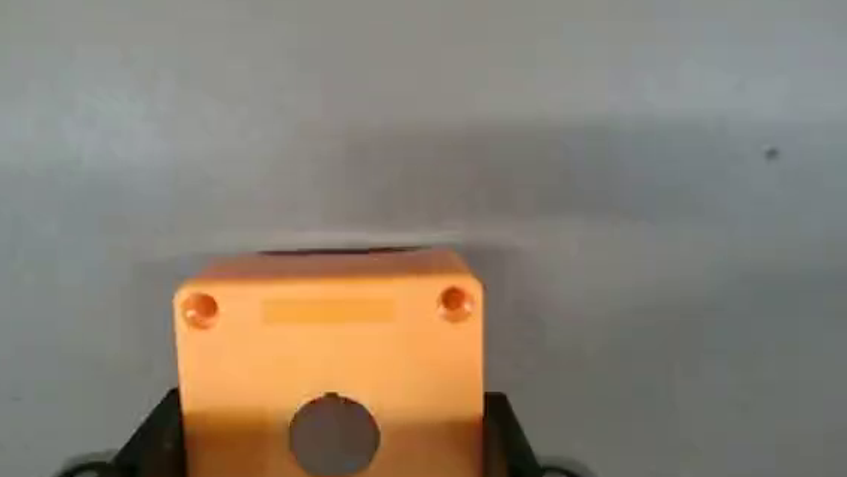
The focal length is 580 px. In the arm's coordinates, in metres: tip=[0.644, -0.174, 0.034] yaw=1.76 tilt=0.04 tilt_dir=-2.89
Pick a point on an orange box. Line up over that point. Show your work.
Orange box: pixel (333, 362)
Where the gripper would land: (340, 408)
Offset right in the image ≈ 0.000 m
Offset up in the image ≈ 0.020 m
Image right, in the arm's axes = (cos(yaw), sin(yaw)) = (cos(1.76), sin(1.76)) = (-0.188, 0.982)
Image up, in the arm's axes = (-sin(yaw), cos(yaw)) = (-0.982, -0.188)
Move = offset right × image right + offset up × image up = 0.000 × (-0.188, 0.982) + 0.020 × (-0.982, -0.188) = (-0.020, -0.004) m
New position = tip + move = (0.644, -0.174) + (-0.020, -0.004) = (0.624, -0.178) m
Distance to move = √((-0.020)² + (-0.004)²) = 0.02040 m
Lined up before the move (within 0.02 m)? 0.02040 ≥ 0.02, so no
